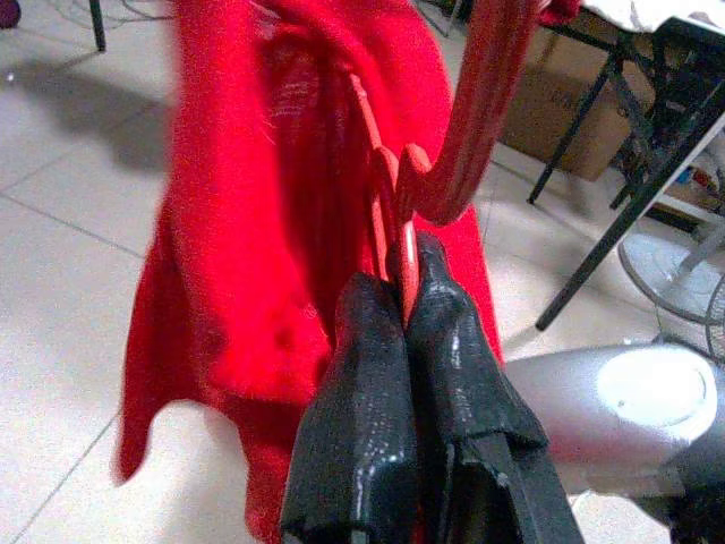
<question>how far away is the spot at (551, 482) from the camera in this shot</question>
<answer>6.0 centimeters</answer>
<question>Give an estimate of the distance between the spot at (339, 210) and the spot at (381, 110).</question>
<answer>4.2 centimeters</answer>
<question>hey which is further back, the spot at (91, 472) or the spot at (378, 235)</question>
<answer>the spot at (91, 472)</answer>
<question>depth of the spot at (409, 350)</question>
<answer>7.3 centimeters</answer>
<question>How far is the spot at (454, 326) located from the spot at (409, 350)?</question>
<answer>0.8 centimeters</answer>
